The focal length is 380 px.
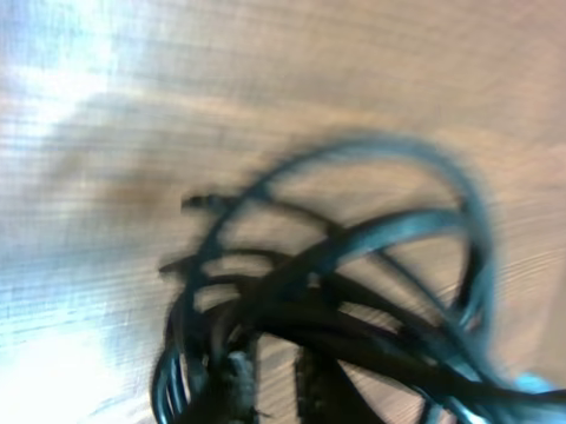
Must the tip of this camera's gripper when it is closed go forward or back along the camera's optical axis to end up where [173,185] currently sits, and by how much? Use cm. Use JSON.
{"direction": "forward", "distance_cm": 9.6}

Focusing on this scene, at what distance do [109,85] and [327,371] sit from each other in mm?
147

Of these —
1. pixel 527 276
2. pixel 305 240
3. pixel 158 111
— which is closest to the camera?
pixel 158 111

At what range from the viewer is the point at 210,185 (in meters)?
0.204

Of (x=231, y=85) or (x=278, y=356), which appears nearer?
(x=231, y=85)

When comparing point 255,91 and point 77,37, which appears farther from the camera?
point 255,91

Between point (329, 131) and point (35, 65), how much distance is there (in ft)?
0.523

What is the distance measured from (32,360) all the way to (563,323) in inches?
33.07

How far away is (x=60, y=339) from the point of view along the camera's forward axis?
0.179m

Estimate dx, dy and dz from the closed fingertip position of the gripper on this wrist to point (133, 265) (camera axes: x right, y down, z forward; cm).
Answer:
(-7.4, -0.7, 9.5)

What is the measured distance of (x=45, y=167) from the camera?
156 millimetres

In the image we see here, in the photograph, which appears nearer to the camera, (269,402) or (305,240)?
(305,240)

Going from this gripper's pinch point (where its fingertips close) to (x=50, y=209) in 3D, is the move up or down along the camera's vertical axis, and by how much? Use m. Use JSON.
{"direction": "up", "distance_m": 0.035}

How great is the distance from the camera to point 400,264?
345mm

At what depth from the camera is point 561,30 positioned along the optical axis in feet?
1.346

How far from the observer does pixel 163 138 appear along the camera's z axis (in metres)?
0.182

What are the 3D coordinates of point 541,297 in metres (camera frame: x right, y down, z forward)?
(0.448, 0.148, 0.654)

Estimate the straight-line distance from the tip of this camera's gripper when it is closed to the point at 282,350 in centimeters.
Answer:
19.3

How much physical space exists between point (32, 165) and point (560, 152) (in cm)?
60.0

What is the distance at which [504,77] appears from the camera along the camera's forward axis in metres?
0.362

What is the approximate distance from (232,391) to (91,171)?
0.136m

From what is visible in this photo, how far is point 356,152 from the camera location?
267 mm

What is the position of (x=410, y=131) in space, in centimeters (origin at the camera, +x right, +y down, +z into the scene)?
(10.0, -6.3, 29.8)

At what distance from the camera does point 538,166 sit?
0.478 meters

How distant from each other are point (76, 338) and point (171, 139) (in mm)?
106

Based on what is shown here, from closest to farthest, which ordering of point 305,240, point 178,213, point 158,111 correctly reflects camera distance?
point 158,111 < point 178,213 < point 305,240

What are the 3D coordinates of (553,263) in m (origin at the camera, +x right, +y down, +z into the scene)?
(0.459, 0.087, 0.642)
